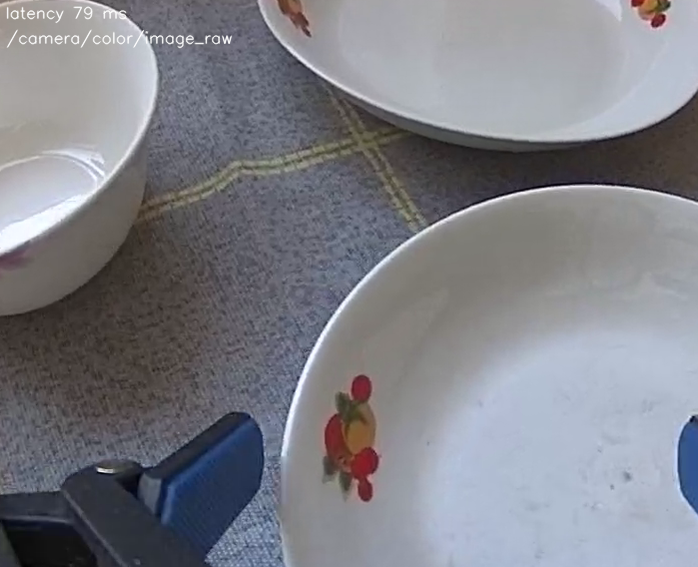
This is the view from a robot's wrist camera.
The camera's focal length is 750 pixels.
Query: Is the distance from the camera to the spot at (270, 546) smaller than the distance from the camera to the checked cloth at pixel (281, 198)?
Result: Yes
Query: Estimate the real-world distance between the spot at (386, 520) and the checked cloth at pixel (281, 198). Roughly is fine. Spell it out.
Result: Eleven centimetres
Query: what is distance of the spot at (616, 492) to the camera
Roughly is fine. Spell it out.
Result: Nineteen centimetres
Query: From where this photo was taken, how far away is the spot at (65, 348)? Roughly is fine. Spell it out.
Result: Twenty-two centimetres
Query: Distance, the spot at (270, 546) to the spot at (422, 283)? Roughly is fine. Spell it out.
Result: Eight centimetres
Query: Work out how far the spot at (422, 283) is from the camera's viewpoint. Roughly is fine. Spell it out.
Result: Twenty centimetres
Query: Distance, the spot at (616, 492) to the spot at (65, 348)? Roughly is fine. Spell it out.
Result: Seventeen centimetres
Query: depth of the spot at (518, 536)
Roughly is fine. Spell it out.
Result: Eighteen centimetres
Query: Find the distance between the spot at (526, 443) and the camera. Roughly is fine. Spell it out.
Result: Twenty centimetres
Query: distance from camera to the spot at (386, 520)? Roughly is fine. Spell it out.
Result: Eighteen centimetres
